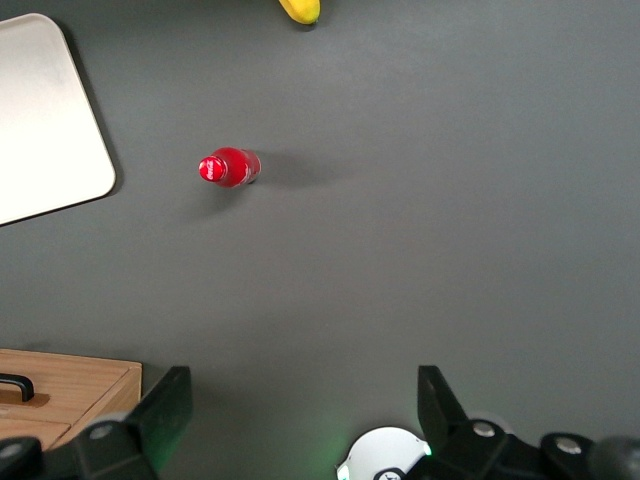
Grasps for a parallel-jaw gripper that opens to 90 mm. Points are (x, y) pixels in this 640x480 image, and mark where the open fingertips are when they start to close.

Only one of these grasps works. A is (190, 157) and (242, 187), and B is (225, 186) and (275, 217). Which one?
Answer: A

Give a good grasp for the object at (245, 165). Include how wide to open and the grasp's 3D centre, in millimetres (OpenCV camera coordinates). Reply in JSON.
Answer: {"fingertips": [[224, 143], [226, 192]], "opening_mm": 54, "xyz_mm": [-112, -81, 433]}

